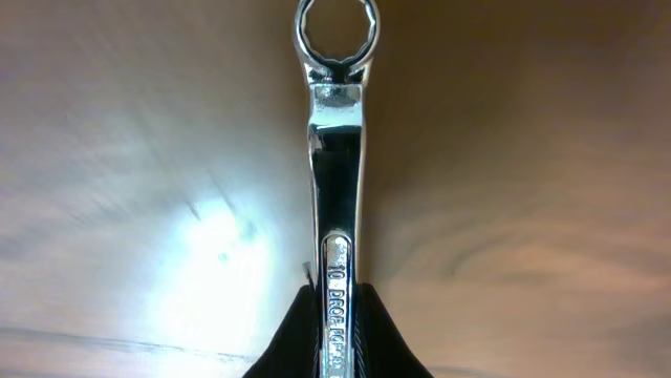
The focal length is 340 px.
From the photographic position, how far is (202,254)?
0.420 feet

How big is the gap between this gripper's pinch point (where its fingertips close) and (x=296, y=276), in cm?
4.2

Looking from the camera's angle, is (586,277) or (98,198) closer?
(98,198)

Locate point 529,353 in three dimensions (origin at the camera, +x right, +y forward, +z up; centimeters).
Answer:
(9.2, 15.8, -7.7)

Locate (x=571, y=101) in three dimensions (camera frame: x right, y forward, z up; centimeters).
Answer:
(7.9, 11.1, 2.8)

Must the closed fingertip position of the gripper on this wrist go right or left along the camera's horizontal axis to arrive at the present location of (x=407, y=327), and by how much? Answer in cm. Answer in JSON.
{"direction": "right", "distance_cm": 3.3}

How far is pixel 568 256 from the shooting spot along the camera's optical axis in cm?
13.6

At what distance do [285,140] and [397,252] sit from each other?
61 mm

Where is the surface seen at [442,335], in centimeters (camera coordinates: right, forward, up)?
(4.9, 15.0, -6.6)

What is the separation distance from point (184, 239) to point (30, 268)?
2.35 inches

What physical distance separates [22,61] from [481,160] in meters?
0.15

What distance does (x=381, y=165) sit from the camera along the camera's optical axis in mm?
117

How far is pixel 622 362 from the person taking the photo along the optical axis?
16.3 centimetres

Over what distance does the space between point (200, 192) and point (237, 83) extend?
4.0cm

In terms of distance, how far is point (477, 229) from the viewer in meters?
0.13

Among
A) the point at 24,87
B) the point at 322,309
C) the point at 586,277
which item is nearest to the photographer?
the point at 322,309

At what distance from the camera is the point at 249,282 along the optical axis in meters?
0.13

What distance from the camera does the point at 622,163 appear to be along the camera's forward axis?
0.12 m

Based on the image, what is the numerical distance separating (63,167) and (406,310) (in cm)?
13.8

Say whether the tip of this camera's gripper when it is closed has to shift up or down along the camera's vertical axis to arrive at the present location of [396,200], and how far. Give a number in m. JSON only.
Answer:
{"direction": "up", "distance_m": 0.030}

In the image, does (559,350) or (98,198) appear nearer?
(98,198)

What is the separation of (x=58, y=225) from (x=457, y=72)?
14.6cm

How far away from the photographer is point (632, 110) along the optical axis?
11.3 cm

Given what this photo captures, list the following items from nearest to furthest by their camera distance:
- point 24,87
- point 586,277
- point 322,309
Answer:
point 322,309, point 24,87, point 586,277

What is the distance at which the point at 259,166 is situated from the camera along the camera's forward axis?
0.12 m

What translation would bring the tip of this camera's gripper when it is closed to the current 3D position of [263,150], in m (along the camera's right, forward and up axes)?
(-0.023, 0.018, 0.047)
